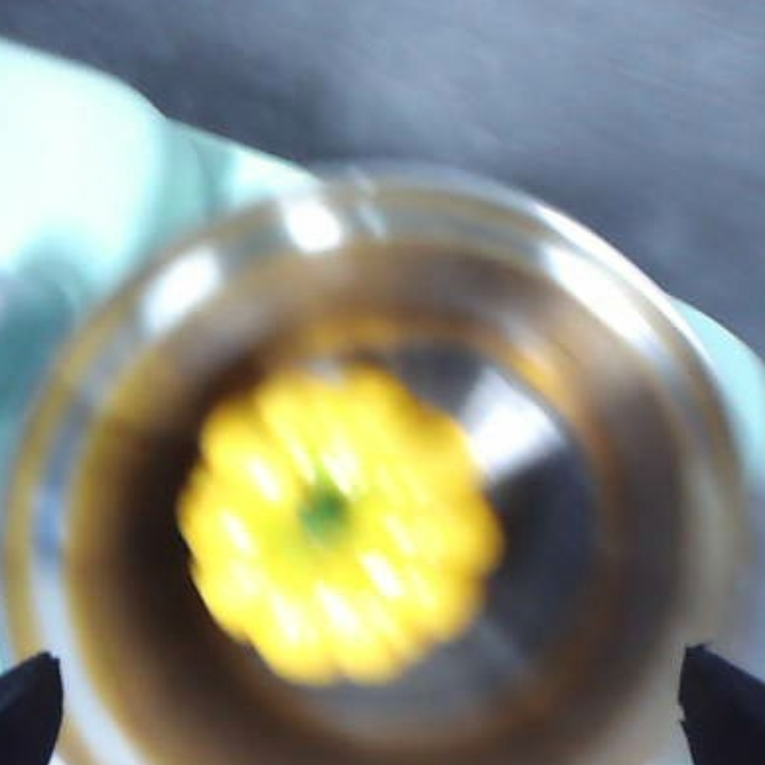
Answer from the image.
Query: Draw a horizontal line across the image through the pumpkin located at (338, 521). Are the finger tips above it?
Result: No.
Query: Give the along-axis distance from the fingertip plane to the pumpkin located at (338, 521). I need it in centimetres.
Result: 8.8 centimetres along the approach axis.
